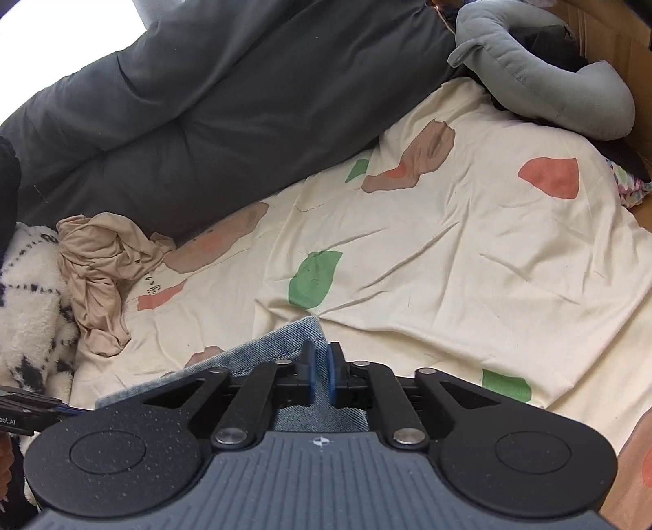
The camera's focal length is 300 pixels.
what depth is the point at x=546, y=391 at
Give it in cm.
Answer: It's about 15.8 cm away.
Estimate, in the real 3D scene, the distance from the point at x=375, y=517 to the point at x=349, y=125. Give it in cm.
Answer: Best guess: 45.5 cm.
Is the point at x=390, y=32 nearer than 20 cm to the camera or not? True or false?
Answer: False
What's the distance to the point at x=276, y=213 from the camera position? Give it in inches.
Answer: About 16.8 in from the camera.
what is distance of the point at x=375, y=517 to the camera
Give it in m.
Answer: The depth is 0.036 m.
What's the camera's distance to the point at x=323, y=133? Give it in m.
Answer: The camera is 0.420 m from the point at x=323, y=133.
